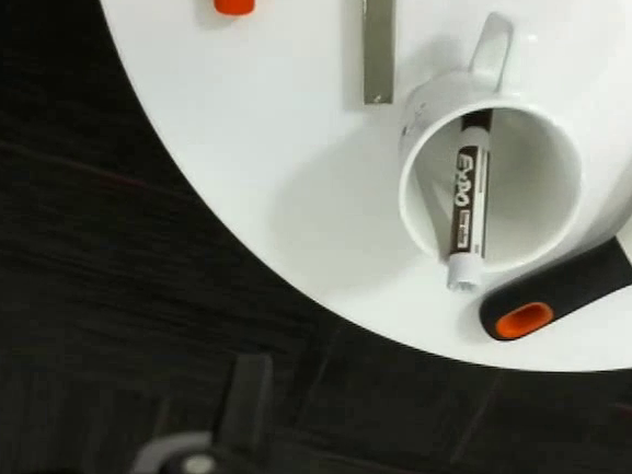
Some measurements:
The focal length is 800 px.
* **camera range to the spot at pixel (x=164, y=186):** 49.8 in
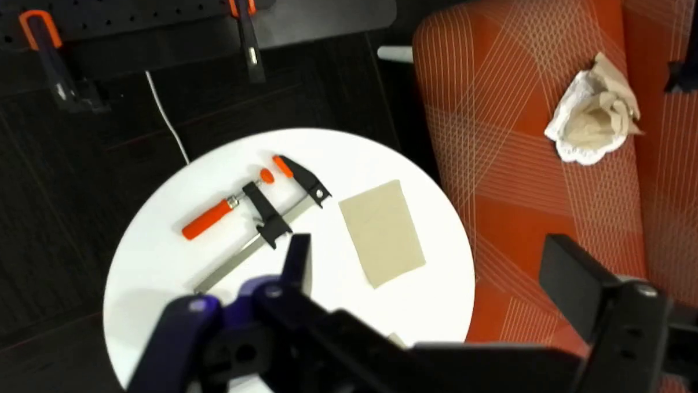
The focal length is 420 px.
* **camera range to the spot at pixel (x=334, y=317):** 3.8 in
